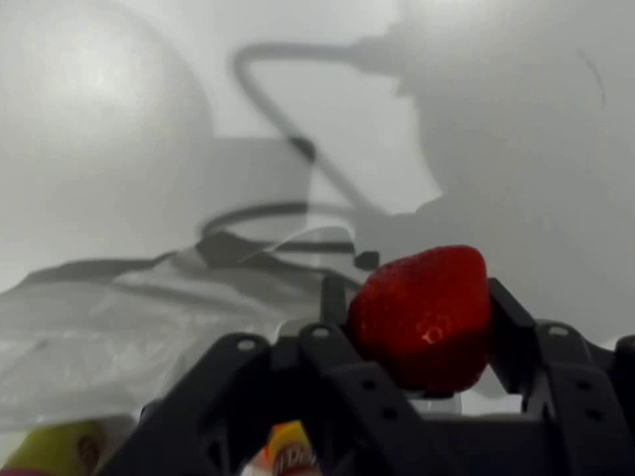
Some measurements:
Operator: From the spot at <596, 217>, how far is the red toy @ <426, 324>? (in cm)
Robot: Looks like 16.8 centimeters.
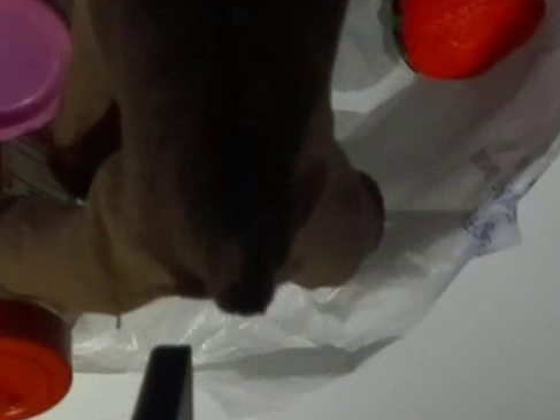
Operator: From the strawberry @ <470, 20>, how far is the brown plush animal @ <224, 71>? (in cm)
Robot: Looks like 16.4 centimeters.
